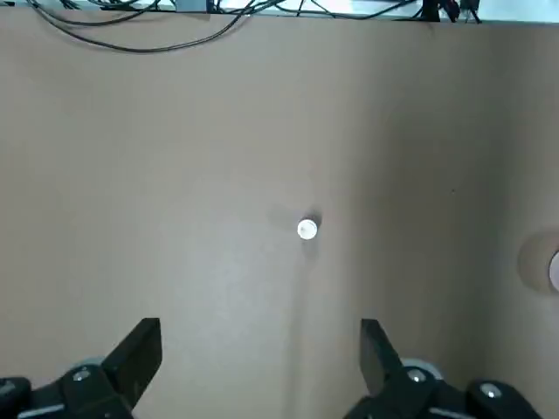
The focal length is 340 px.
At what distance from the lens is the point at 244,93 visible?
62.2cm

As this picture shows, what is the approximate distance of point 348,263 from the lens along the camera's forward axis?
0.62 metres

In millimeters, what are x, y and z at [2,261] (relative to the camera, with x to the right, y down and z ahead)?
(-546, 92, 658)

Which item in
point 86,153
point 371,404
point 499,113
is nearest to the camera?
point 371,404

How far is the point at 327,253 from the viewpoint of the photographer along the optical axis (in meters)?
0.63

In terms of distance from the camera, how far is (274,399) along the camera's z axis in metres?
0.64

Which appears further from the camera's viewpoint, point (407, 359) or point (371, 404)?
point (407, 359)

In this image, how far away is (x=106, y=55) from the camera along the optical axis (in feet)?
2.08

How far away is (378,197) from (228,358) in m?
0.41

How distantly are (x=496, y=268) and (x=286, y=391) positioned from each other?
449 mm

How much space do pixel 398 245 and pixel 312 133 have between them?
0.26 m

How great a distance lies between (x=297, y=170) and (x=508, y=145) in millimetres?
380

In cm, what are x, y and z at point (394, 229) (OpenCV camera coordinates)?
(20.6, 2.7, 61.7)

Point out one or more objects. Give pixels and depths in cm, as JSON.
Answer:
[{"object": "vitamin box", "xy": [307, 230], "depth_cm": 57.2}]

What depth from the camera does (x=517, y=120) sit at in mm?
597

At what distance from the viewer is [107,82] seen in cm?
63.4

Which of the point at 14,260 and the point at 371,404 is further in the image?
the point at 14,260

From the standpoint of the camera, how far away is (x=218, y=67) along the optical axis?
2.044 ft
